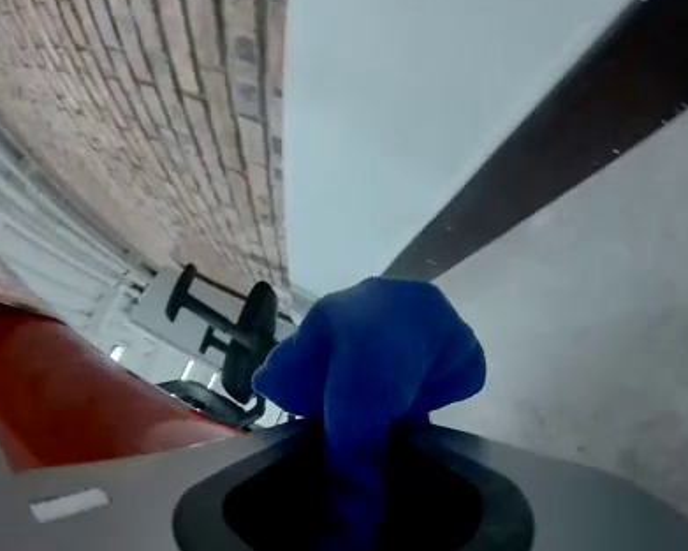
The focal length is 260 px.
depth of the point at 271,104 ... 349 millimetres
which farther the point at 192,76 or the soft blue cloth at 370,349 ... The point at 192,76
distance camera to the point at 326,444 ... 88 millimetres
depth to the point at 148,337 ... 1659 millimetres
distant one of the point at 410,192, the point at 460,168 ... The point at 410,192
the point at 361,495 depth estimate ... 80 millimetres
